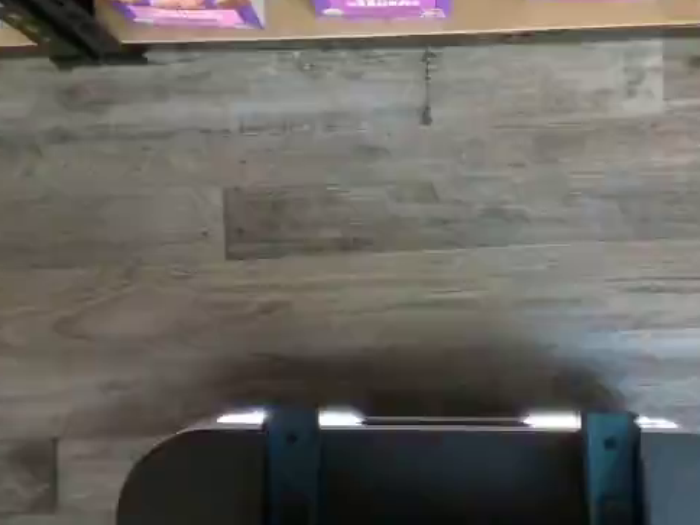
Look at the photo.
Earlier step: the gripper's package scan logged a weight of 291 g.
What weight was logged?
291 g

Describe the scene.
The camera looks down at a grey-brown floor with a wood-plank look. Along the top edge is a light tan shelf with purple packages on it and a black metal support at the left. A dark gripper part with two blue-grey strips and bright lights fills the bottom edge.

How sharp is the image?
Somewhat blurry and low-resolution

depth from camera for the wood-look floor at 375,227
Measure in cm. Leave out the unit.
99.3

